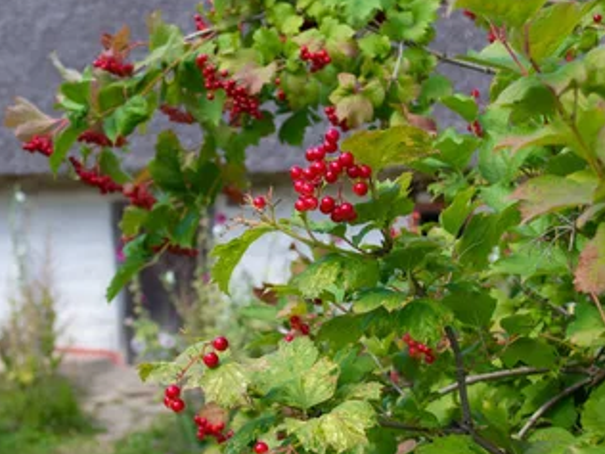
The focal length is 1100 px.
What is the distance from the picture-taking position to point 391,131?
1255 millimetres

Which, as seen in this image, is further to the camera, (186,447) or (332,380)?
(186,447)

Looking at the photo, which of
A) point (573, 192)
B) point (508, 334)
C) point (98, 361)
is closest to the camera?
point (573, 192)

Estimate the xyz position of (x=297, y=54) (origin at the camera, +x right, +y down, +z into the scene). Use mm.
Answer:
(-9, -325, 2084)

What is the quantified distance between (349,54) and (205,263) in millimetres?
6570

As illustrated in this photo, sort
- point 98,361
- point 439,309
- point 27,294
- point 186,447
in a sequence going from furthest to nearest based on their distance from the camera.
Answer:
1. point 98,361
2. point 27,294
3. point 186,447
4. point 439,309

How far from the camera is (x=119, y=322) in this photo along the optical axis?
32.6ft

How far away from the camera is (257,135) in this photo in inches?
92.3

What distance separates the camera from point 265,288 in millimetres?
1641

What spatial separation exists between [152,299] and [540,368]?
8.74 m

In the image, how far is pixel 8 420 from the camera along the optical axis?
7.06 meters

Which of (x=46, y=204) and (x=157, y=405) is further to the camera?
(x=46, y=204)

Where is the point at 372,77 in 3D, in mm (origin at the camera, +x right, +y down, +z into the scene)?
(132, -285, 2113)

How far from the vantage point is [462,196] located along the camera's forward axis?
1.37 m

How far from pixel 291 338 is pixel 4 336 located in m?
6.42

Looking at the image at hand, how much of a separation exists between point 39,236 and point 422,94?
27.1 feet

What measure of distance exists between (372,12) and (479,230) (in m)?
0.78

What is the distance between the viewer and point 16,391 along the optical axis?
7277 mm

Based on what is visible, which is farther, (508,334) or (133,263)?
(133,263)

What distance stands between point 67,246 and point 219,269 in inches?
349

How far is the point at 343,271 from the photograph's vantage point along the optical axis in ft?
4.15

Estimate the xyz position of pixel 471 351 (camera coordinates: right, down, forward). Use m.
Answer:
(0.27, 0.20, 1.78)

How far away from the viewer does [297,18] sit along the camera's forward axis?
2.11 meters
